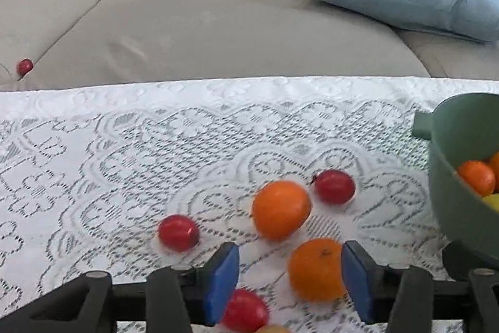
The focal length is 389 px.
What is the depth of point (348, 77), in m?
0.54
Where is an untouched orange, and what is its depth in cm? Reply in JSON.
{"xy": [317, 270], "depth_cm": 23.8}
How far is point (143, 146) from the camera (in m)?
0.39
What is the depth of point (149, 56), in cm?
57.8
